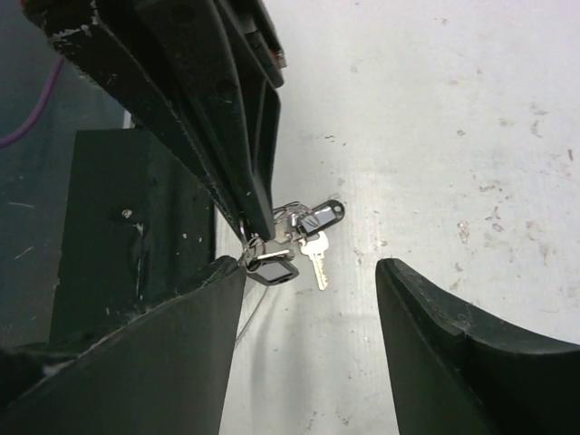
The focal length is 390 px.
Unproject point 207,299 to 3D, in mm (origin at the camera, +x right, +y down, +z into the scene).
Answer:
(-21, 21, 104)

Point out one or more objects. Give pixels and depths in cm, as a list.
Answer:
- black-capped key (323, 214): 35.9 cm

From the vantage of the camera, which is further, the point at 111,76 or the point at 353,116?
the point at 353,116

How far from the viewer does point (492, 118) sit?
38.2 centimetres

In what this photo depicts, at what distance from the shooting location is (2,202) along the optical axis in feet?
1.24

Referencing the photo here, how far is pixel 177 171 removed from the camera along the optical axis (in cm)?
37.9

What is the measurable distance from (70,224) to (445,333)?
0.37m

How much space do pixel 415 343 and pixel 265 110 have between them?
0.15 metres

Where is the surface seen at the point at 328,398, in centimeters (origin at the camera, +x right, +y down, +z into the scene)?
(3.2, 14.7, 31.7)

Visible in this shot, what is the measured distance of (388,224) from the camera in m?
0.36

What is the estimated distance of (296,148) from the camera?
382 mm

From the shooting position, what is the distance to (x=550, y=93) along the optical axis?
1.267 feet

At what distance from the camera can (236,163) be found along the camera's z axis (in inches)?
6.81

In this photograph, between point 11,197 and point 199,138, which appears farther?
point 11,197

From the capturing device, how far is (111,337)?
0.08 metres

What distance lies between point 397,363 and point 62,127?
404mm

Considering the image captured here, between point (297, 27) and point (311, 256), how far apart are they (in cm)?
25.0
